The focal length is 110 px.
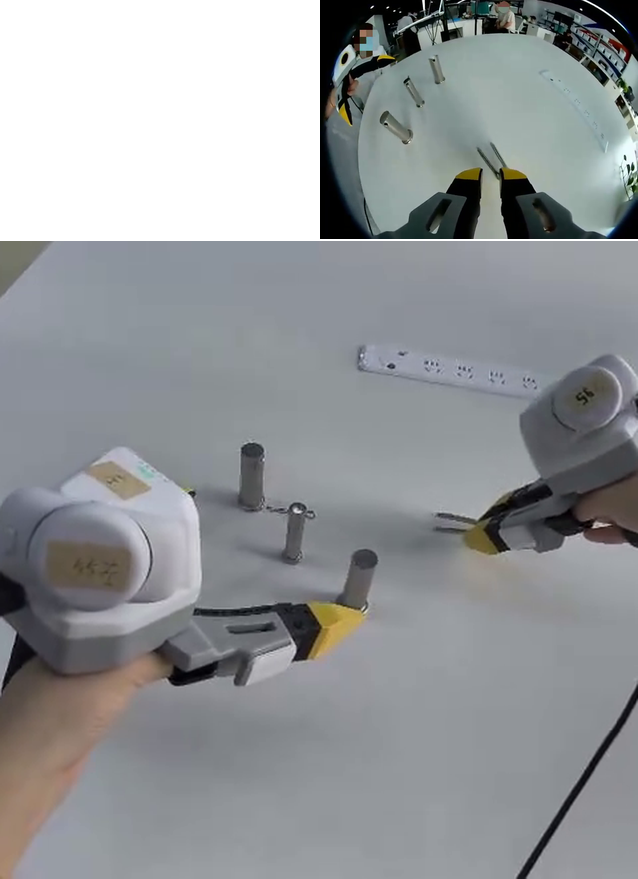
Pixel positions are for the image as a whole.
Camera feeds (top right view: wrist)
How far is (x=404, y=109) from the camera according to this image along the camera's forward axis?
6.84 inches

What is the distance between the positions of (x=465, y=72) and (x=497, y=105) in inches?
4.89

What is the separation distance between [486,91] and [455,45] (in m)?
0.337

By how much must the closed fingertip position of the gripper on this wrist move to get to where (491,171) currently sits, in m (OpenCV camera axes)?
(0.004, 0.003, 0.002)

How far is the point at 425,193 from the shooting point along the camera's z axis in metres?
0.104

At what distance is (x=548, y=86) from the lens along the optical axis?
0.221 m

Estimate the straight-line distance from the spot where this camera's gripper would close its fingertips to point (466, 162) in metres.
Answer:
0.031

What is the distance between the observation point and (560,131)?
15.9 cm

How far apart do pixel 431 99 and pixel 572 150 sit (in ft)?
0.954

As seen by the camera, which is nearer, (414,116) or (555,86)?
(414,116)

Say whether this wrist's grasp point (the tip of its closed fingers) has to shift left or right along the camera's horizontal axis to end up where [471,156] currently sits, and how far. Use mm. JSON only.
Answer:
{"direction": "left", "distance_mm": 23}

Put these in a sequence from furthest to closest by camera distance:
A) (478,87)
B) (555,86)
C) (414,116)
1. (555,86)
2. (478,87)
3. (414,116)

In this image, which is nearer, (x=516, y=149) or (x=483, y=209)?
(x=483, y=209)

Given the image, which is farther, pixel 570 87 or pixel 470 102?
pixel 570 87

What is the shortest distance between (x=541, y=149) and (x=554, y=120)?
0.232 feet

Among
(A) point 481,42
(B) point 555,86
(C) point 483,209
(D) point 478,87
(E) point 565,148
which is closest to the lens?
(C) point 483,209

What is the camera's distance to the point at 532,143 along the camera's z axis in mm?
148

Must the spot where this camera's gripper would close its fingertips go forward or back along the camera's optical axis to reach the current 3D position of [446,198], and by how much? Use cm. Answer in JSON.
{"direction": "back", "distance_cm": 7.1}

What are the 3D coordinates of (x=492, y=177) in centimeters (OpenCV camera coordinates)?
(0.9, 7.3, 12.3)

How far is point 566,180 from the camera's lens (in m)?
0.114

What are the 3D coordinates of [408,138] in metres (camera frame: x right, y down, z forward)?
(-0.126, 0.028, 0.138)

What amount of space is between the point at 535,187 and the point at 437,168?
0.139 metres

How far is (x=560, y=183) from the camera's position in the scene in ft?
0.369

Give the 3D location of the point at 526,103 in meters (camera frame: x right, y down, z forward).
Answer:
(0.078, -0.035, 0.188)

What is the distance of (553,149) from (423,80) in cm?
31.8

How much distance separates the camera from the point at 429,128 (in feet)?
0.511

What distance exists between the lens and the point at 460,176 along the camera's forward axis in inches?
3.43
